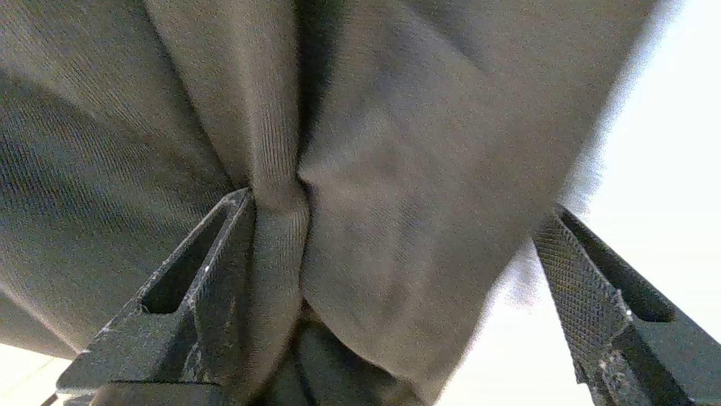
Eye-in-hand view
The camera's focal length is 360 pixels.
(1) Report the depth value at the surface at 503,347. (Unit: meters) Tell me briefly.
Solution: Close to 0.132 m.
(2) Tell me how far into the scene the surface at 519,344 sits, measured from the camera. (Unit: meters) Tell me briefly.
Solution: 0.130 m from the camera.
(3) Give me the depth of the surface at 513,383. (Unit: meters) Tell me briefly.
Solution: Its depth is about 0.138 m.
